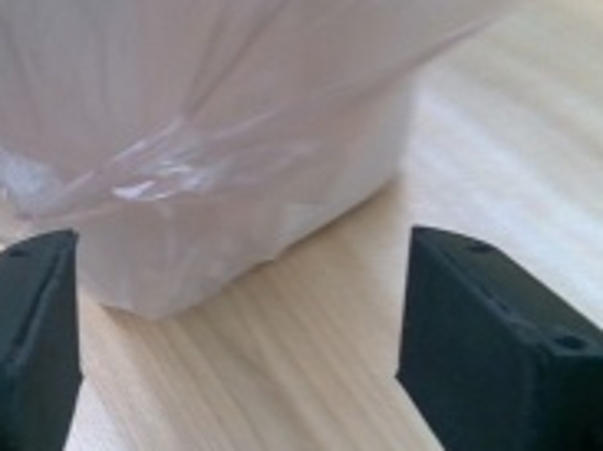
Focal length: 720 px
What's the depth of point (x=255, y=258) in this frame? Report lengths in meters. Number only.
0.189

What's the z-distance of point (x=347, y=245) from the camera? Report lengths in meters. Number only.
0.196

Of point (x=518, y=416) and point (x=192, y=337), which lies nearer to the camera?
point (x=518, y=416)

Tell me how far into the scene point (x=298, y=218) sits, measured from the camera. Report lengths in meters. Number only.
0.189

